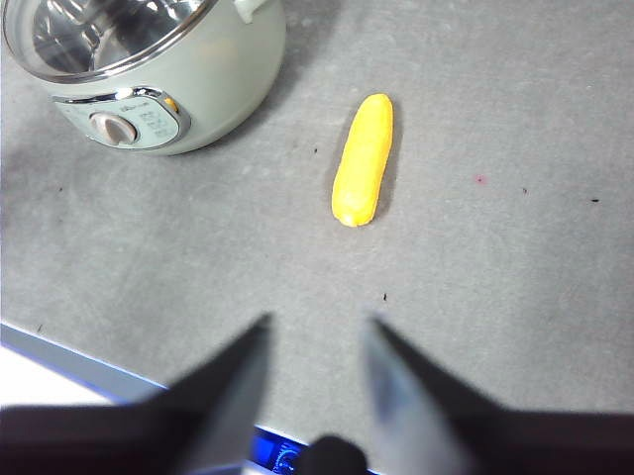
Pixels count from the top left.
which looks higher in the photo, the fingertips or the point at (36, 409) The fingertips.
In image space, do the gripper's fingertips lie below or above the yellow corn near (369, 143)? Below.
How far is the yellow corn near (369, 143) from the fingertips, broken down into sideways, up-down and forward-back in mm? 39 to the right, 4 up, 299 forward
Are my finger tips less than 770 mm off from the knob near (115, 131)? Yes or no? Yes.
